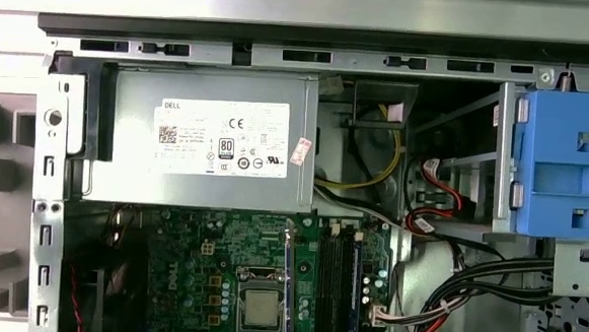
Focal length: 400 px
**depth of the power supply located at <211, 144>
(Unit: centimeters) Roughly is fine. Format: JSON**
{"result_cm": 23}

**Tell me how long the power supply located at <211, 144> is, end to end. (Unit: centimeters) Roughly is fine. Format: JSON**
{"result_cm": 11}

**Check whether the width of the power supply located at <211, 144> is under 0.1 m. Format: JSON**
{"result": true}

